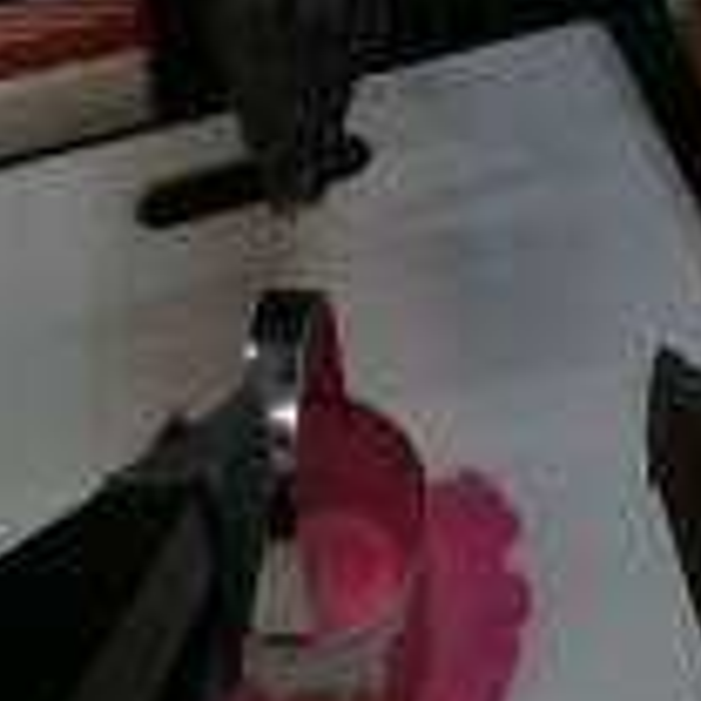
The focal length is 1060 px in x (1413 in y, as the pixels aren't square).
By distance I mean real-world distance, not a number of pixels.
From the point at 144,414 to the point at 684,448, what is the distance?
8.42 inches

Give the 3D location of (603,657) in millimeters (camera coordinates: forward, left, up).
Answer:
(256, -62, -56)

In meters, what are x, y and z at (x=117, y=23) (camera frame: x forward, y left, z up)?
(0.379, 0.083, 0.088)

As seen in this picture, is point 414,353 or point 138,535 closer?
point 138,535

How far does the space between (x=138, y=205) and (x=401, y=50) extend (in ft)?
0.362

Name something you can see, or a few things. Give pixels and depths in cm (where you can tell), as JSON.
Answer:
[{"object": "white board", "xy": [16, 353], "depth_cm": 33.8}, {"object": "cutter", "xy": [299, 522]}]

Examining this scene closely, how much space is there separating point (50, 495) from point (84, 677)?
0.232 metres

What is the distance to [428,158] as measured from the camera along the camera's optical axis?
1.225 feet

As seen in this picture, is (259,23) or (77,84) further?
(77,84)

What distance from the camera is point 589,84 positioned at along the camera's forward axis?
0.388 meters

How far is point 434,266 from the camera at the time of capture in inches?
13.45

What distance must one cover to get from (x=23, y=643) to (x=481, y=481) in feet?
0.688

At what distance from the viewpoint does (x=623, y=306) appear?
323mm

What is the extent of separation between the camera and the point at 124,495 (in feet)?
0.363

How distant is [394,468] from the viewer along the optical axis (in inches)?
10.16

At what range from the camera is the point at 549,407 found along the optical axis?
0.995 ft

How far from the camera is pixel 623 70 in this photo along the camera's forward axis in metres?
0.391
